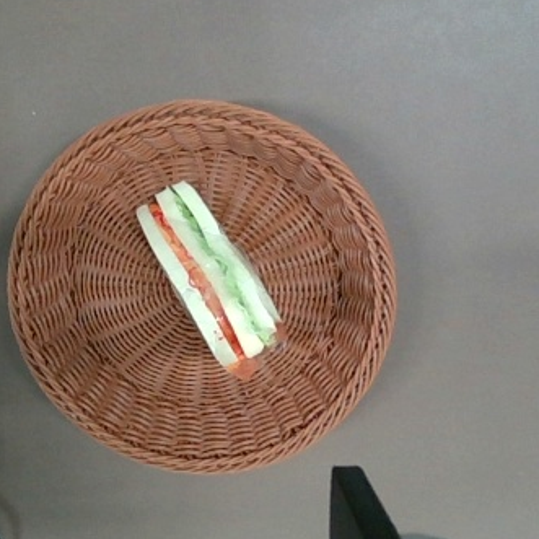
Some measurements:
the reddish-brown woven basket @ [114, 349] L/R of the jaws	Left.
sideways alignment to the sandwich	0.3 inches right.
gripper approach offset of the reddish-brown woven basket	14.3 inches.
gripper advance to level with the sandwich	10.3 inches.
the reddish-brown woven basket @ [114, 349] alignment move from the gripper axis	3.4 inches left and 3.2 inches down.
